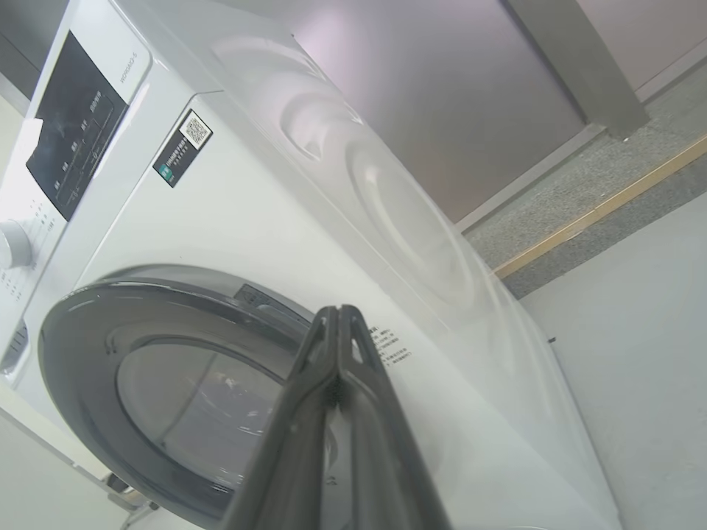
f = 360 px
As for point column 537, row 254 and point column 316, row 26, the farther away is point column 316, row 26.
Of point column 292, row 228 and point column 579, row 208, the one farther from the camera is point column 579, row 208.
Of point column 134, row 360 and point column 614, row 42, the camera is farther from point column 614, row 42.
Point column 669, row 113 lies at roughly ninety-two centimetres from the camera.
